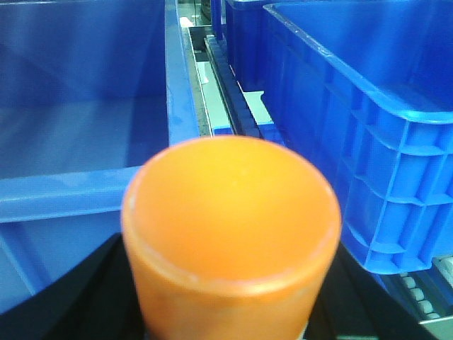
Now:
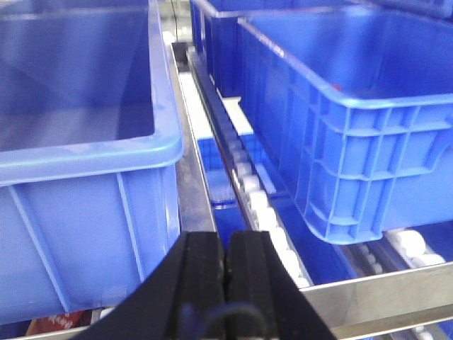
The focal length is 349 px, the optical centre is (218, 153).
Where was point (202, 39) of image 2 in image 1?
[222, 24]
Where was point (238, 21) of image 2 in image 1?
[264, 8]
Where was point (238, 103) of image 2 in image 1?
[261, 97]
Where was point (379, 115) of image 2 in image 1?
[443, 131]
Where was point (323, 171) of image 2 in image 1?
[366, 189]
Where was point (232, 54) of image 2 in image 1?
[255, 43]
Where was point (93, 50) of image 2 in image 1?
[105, 39]
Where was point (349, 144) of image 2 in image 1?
[402, 163]
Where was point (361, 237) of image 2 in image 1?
[406, 266]
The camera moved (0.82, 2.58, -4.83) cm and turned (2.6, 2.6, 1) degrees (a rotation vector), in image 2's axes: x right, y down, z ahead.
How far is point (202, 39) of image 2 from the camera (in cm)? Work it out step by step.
Same point in image 1: (222, 24)
Lens distortion: small
With the camera's turn undone = (222, 24) rotated by (-2.6, -2.6, -1) degrees = (204, 42)
Parallax in y = 42 - 39 = 3 px, too small to triangulate
Estimated depth ≈ 81.7 cm
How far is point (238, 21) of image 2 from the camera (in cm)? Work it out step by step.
Same point in image 1: (264, 8)
Lens distortion: small
With the camera's turn undone = (264, 8) rotated by (-2.6, -2.6, -1) degrees = (245, 26)
Parallax in x = 245 - 238 = 7 px, too small to triangulate
Estimated depth ≈ 63.1 cm
